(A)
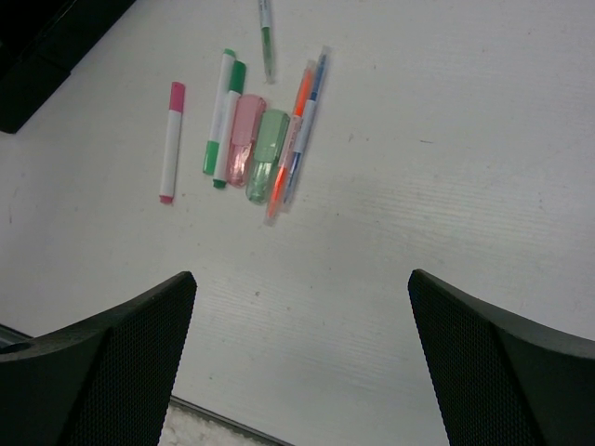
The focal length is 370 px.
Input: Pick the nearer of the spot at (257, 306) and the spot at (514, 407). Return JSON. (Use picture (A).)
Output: {"estimate": "spot at (514, 407)"}
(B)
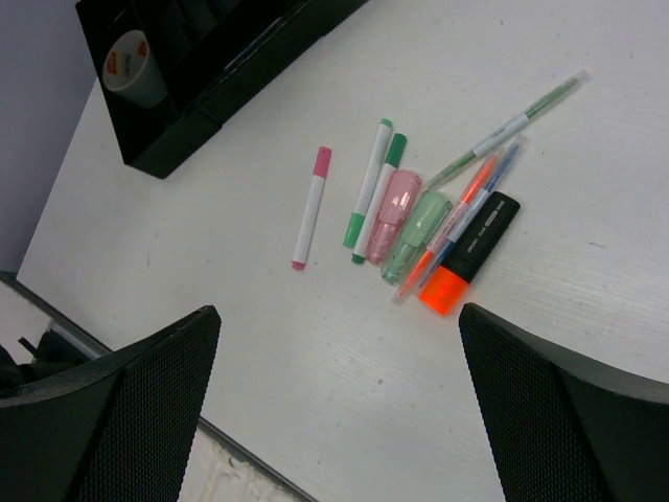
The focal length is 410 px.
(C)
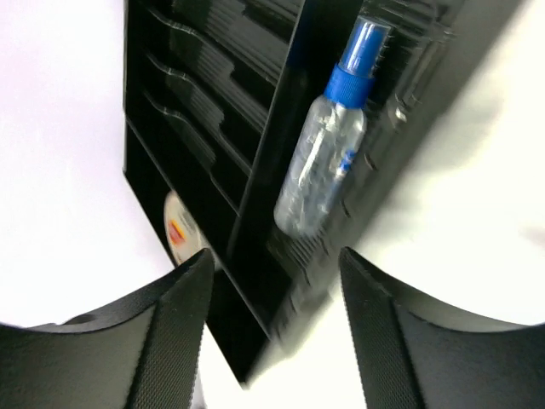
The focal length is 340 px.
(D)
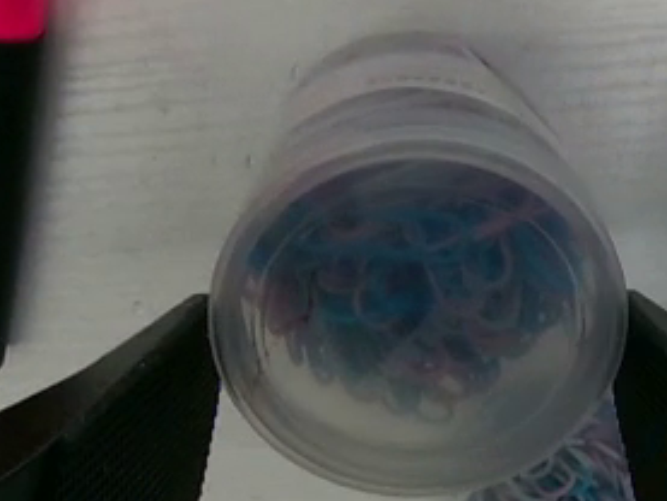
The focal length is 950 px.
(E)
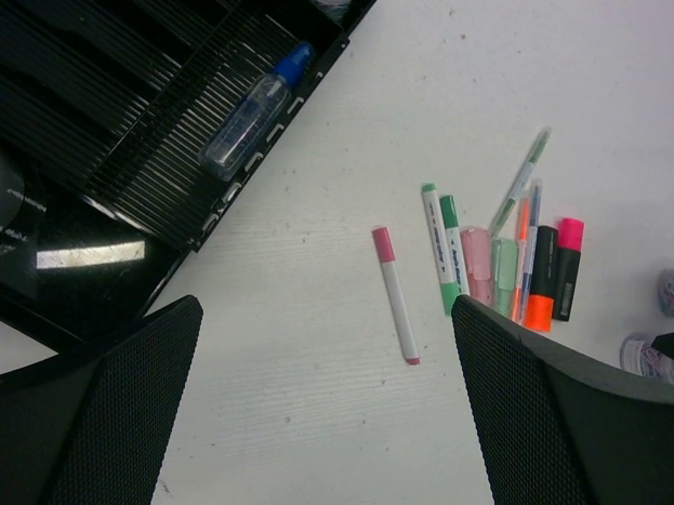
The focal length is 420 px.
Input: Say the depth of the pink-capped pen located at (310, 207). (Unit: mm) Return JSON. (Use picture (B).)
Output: {"estimate_mm": 394}
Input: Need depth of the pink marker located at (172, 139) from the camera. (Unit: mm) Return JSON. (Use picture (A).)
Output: {"estimate_mm": 358}
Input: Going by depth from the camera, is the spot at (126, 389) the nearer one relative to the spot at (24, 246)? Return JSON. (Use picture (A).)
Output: {"estimate": true}
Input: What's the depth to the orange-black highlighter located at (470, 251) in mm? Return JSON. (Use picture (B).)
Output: {"estimate_mm": 315}
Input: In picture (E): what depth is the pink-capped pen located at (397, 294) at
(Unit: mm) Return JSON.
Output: {"estimate_mm": 365}
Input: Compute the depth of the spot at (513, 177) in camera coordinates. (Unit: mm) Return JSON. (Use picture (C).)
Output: {"estimate_mm": 146}
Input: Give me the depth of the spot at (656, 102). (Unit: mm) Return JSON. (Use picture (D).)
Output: {"estimate_mm": 170}
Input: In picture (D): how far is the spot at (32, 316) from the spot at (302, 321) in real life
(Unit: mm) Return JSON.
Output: {"estimate_mm": 82}
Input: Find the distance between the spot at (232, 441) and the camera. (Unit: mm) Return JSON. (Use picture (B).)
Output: {"estimate_mm": 389}
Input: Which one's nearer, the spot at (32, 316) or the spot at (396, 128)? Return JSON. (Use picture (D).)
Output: {"estimate": "spot at (396, 128)"}
